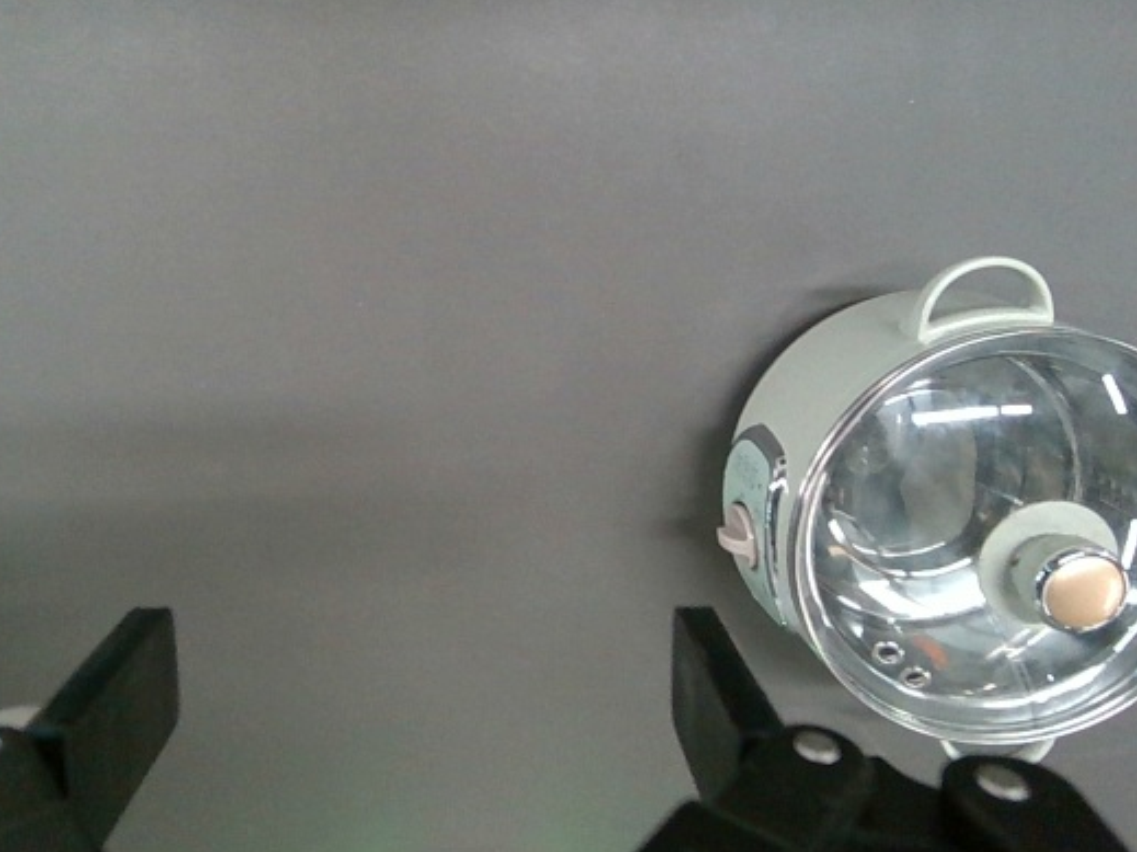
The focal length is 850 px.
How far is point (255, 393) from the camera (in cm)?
58.4
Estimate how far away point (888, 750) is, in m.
0.634
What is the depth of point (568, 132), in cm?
54.7
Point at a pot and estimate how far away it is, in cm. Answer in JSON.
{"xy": [949, 511], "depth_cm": 54.0}
